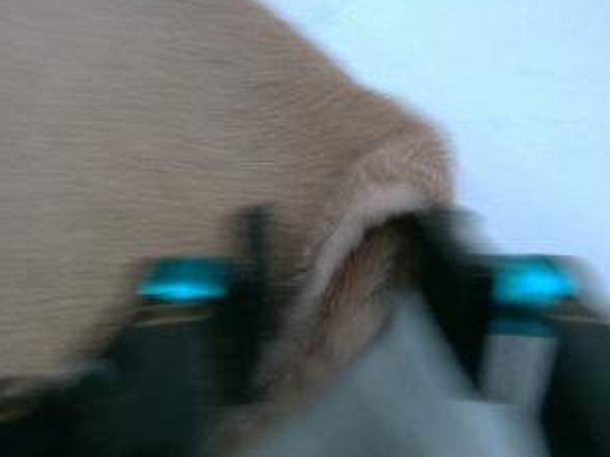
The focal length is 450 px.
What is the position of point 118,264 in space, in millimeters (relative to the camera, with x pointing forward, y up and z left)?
(140, -11, 59)

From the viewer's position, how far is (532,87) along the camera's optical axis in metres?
0.134

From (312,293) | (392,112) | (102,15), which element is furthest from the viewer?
(102,15)

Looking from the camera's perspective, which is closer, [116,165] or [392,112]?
[392,112]

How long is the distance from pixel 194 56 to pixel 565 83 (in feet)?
0.437

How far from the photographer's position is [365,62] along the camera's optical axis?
0.141m

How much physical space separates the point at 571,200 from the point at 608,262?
18 mm

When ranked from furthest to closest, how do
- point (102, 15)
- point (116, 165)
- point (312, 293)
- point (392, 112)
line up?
point (102, 15)
point (116, 165)
point (392, 112)
point (312, 293)

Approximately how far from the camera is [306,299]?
0.354ft

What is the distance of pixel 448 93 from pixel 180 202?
0.093 meters

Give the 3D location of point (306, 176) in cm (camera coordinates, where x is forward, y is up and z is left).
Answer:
(14.1, 1.7, 0.0)

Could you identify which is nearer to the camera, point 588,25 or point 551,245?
point 551,245

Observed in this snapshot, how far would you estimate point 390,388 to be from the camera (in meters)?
0.106

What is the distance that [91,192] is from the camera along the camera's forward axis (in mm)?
161

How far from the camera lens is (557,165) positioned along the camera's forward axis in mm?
121

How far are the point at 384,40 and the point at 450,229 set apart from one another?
0.086m

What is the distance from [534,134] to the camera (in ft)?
0.413

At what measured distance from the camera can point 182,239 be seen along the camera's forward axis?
0.139m

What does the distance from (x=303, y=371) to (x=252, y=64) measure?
0.117 m

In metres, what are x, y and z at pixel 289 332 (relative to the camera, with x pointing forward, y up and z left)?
(0.107, -0.025, 0.004)

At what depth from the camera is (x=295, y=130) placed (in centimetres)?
15.5

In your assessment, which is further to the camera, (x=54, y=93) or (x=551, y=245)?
(x=54, y=93)
